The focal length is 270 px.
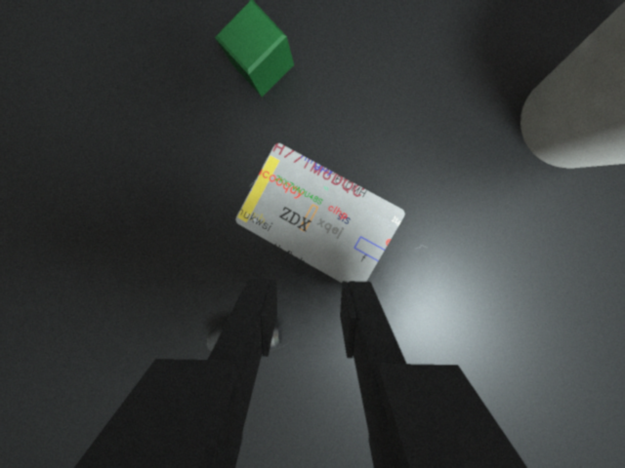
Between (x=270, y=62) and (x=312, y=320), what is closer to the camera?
(x=270, y=62)

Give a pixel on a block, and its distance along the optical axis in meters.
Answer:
(256, 48), 0.131 meters

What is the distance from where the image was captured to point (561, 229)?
146mm

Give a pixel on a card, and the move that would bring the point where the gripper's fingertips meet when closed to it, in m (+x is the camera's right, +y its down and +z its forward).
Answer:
[318, 215], offset (0.005, -0.042, 0.025)

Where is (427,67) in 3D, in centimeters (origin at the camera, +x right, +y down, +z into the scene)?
(6.4, -9.3, 14.9)

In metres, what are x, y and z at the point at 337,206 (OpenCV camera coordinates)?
(0.014, -0.016, 0.155)

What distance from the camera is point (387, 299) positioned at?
0.508 feet

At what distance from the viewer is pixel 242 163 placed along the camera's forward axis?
0.16m

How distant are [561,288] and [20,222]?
331 mm

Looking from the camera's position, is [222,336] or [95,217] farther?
[95,217]

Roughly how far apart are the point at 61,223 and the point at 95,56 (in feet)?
0.35

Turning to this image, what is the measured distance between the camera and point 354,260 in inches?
6.11

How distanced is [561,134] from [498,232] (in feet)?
0.17

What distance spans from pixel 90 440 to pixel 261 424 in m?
0.12

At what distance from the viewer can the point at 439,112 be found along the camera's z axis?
0.15m

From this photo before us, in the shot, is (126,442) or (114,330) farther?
(114,330)

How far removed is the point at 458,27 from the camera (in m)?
0.15

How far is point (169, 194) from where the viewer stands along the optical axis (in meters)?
0.17

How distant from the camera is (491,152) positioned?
14.8cm
